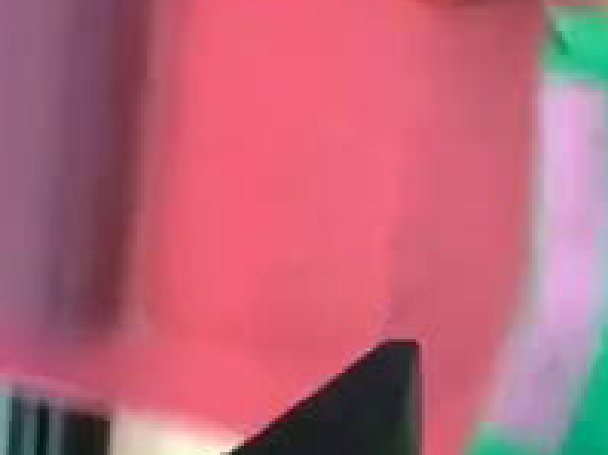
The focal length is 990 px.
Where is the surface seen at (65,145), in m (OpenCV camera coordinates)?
(-0.073, -0.027, 0.335)

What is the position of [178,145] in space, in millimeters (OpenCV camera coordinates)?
(-40, -28, 343)

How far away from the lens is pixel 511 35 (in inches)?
10.57

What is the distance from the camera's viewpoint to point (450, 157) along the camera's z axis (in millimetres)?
279

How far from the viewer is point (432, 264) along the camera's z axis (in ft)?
0.915

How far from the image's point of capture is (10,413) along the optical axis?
1.663 meters

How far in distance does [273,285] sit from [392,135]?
61mm

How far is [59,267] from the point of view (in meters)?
0.333

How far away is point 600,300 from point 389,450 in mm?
50

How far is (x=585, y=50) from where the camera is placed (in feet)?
0.415

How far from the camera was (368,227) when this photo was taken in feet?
0.966

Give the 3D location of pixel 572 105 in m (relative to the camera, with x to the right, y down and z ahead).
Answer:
(0.036, -0.016, 0.127)

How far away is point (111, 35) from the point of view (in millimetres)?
346

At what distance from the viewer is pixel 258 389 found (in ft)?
0.990

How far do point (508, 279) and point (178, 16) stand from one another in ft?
0.507

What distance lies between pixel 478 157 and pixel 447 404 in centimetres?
6.9
